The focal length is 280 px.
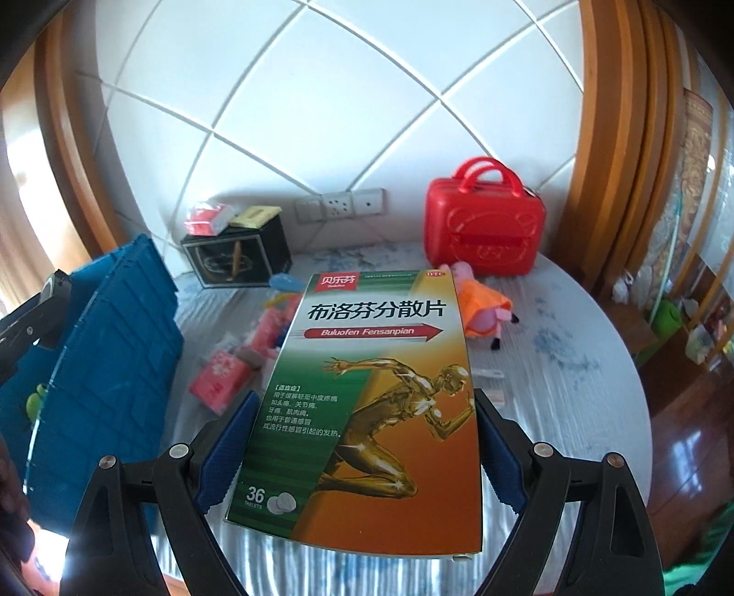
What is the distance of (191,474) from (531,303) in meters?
0.741

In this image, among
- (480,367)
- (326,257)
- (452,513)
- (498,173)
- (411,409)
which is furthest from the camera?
(326,257)

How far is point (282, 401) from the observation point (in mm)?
105

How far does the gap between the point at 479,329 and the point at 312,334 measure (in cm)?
49.2

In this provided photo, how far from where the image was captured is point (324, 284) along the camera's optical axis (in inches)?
6.30

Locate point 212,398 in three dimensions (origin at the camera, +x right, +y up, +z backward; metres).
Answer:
(-0.281, -0.161, -0.460)

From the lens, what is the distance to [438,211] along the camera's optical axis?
0.589 meters

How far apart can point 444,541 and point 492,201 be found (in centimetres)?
63.9

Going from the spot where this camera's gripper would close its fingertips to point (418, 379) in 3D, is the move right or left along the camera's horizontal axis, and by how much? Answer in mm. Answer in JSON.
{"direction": "right", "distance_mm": 20}

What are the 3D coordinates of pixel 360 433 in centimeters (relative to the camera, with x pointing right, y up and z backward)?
(0.0, -4.2, -9.3)

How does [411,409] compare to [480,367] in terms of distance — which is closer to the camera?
[411,409]

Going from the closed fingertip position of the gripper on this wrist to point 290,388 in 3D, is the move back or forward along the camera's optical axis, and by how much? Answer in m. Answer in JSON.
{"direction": "back", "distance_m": 0.020}

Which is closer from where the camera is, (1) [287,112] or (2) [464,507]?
(2) [464,507]

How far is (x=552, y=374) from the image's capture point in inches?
18.86

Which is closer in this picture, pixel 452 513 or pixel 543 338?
pixel 452 513

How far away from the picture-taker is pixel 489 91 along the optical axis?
51.2 centimetres

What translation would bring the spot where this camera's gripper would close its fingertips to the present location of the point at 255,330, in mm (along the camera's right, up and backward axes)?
(-215, 1, -405)

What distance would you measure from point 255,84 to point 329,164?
308 millimetres

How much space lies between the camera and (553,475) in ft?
0.182

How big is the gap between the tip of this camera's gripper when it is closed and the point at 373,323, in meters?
0.032

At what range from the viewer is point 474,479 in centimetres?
7.5

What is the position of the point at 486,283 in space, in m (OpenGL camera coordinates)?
(0.325, 0.075, -0.681)

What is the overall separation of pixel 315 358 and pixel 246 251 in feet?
2.069

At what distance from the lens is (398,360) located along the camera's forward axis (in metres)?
0.113

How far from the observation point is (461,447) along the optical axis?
84 millimetres

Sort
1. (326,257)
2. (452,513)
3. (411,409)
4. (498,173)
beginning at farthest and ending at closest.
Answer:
(326,257), (498,173), (411,409), (452,513)

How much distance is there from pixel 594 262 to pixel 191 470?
3.724ft
